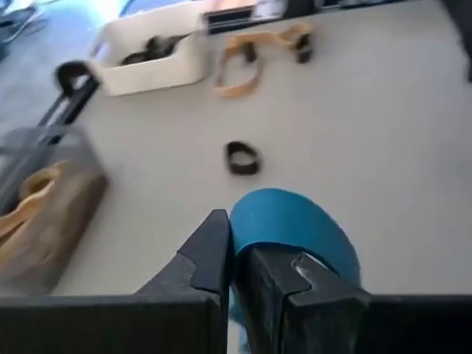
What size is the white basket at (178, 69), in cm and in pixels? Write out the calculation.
Real span ≈ 19.9 cm
Edges: (86, 63), (206, 39)
Span in pixels = √((206 − 86)² + (63 − 39)²) = 122 px
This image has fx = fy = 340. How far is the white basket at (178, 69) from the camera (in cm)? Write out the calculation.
Depth = focal length × real span ÷ span in pixels = 340 × 19.9 ÷ 122 = 55.5 cm
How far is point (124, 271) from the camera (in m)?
0.36
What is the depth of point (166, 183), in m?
0.42
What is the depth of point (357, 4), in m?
0.56
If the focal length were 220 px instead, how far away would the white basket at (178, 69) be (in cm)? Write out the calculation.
Depth = focal length × real span ÷ span in pixels = 220 × 19.9 ÷ 122 = 35.9 cm
